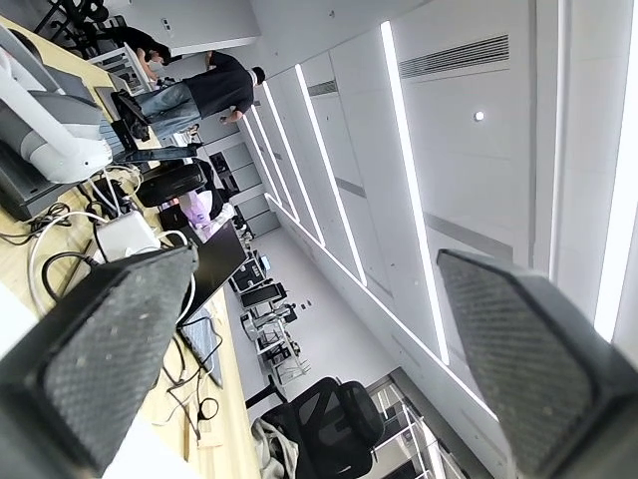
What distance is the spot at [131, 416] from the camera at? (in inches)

2.7 in

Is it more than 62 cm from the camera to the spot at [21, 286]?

No

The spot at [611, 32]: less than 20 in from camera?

No

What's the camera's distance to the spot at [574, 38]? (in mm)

1437 mm

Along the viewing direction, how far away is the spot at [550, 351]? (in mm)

54 mm

